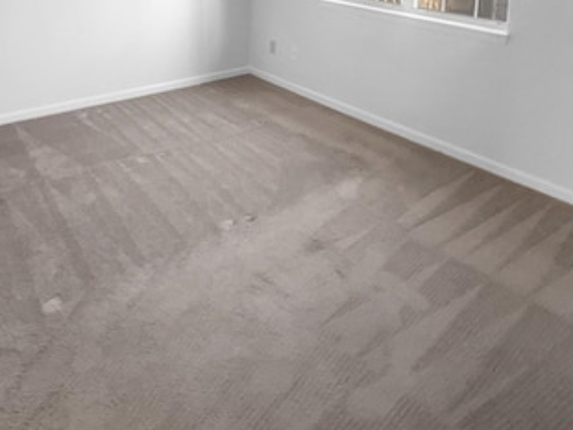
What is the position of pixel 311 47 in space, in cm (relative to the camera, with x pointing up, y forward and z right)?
(135, 520, 20)

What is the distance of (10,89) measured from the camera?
456 cm

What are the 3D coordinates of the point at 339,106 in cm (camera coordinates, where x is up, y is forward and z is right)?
(85, 508, 41)

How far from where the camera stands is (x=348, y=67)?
4902 mm

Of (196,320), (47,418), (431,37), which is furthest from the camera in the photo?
(431,37)

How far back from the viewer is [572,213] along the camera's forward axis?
3.57 metres

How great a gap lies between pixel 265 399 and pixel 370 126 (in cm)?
294

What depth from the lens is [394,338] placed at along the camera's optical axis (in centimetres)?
253

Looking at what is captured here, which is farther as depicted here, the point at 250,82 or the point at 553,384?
the point at 250,82

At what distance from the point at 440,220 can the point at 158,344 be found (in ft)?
5.39

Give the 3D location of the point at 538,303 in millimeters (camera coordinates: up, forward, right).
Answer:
(-351, 2764, 1025)

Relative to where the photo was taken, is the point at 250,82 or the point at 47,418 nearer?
the point at 47,418

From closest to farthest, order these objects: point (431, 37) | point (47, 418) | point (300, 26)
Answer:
point (47, 418) < point (431, 37) < point (300, 26)

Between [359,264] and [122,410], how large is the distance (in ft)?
4.12

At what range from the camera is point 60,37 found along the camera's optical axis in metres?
4.68

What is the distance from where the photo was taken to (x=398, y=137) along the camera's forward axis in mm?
4590

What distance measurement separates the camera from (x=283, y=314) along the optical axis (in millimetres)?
2650

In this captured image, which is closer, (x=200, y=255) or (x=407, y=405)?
(x=407, y=405)

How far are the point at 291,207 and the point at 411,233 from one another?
0.65 m

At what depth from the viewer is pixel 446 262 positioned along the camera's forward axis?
3.04 m

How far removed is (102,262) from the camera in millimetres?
2978

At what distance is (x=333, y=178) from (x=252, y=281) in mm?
1230

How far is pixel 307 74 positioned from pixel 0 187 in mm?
2597
